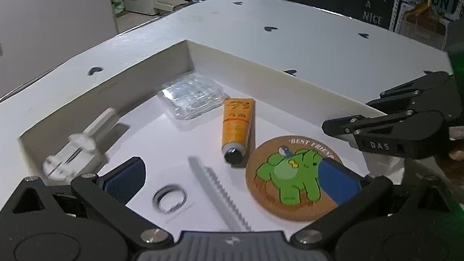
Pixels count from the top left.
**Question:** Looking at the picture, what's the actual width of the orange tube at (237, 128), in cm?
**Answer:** Around 2.8 centimetres

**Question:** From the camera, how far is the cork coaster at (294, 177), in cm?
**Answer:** Around 23.0 centimetres

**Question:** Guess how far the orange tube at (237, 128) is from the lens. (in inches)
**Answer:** Around 10.6 inches

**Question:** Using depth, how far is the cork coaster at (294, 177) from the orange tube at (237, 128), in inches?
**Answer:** Around 3.0 inches

